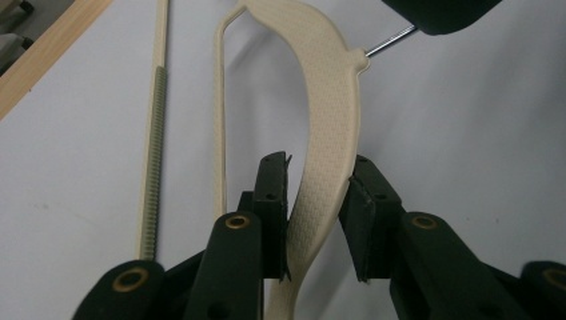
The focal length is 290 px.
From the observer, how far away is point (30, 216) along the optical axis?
0.173 m

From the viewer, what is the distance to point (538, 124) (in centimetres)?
12.1

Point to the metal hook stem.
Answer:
[390, 40]

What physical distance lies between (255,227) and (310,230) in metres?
0.022

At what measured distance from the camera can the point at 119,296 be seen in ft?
0.169

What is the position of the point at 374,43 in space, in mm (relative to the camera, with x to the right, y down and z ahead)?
(50, -64, 159)

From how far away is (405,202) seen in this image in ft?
0.404

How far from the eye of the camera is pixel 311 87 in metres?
0.092

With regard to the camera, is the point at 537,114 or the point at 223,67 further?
the point at 223,67

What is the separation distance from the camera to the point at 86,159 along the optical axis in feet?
0.591

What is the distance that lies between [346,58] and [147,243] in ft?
0.422

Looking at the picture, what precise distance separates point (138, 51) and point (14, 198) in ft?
0.409

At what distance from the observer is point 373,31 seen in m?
0.162

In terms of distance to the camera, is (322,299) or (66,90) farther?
(66,90)

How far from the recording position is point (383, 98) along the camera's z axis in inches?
5.68

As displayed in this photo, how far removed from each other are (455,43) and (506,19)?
2.7 centimetres

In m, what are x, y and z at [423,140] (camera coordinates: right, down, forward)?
(0.064, -0.009, 0.131)

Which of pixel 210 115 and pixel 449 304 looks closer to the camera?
pixel 449 304
